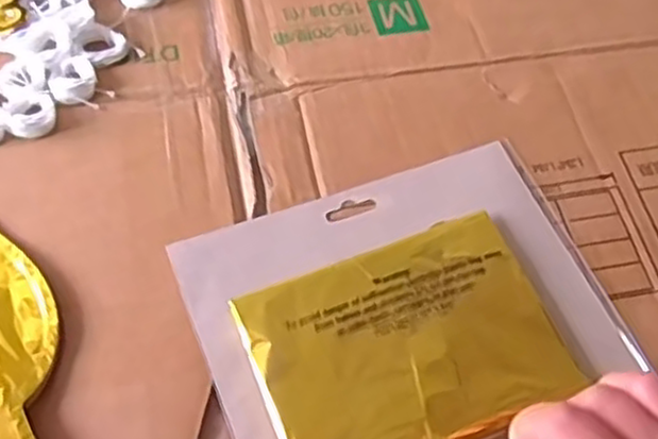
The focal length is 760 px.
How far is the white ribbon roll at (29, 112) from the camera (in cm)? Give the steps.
Endpoints: (2, 108), (56, 108)
Physical span ~ 3.0 cm
Apparent span = 56 - 2 = 54 px
Distance = focal length * physical span / apparent span = 760 * 3.0 / 54 = 42.2 cm
